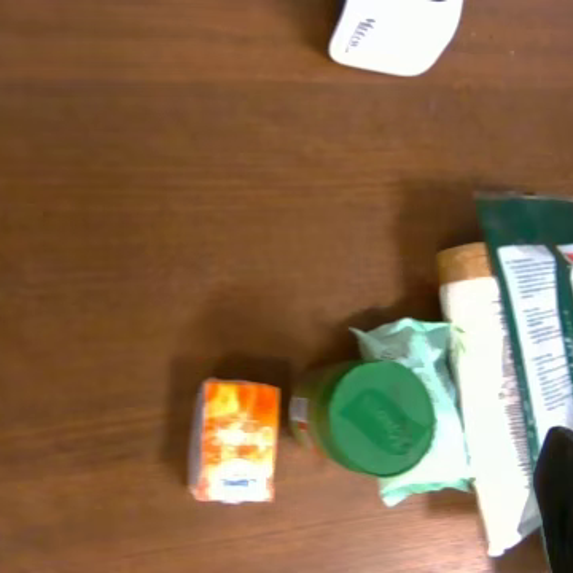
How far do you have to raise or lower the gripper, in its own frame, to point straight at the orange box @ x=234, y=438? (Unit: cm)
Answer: down: 15.9 centimetres
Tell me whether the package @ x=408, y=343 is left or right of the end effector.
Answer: right
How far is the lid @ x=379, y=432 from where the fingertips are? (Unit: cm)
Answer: 21.6 centimetres
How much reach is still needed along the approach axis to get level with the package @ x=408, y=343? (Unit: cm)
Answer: 24.4 centimetres
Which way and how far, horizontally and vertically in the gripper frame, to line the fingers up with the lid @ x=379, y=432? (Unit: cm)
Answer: right: 7.4 centimetres; down: 13.0 centimetres
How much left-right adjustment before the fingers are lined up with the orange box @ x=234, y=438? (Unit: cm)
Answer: left: 0.9 centimetres
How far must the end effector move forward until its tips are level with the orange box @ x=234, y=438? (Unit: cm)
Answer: 18.3 centimetres
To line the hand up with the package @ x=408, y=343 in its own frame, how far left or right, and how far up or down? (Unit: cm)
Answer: right: 11.4 centimetres; down: 12.6 centimetres
